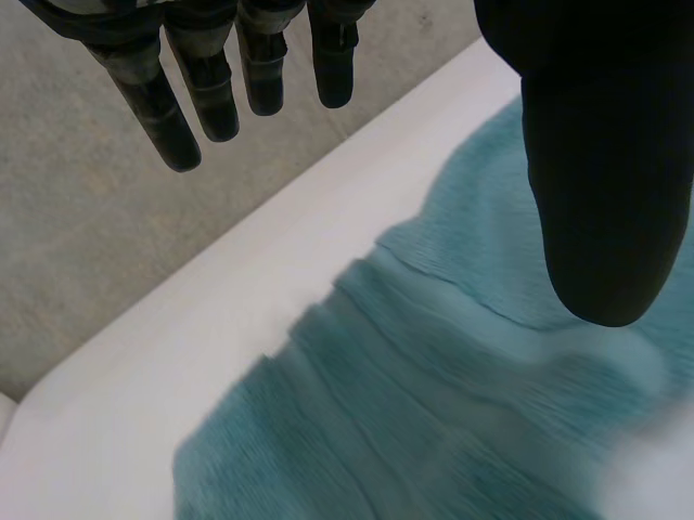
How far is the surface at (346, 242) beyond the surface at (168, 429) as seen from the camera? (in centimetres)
9.7 cm.
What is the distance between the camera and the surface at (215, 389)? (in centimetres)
32.1 cm.
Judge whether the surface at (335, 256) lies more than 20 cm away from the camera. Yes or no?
Yes.
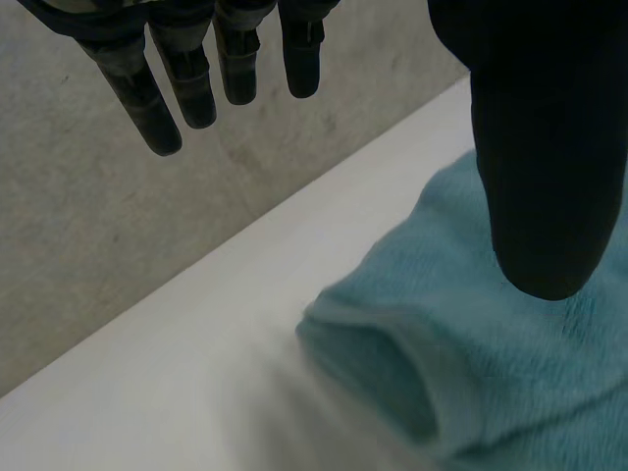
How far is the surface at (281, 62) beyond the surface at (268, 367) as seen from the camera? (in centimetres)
32.3 cm.
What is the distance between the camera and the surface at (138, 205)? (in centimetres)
59.1 cm.
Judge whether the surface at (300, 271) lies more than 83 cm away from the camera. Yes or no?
No.
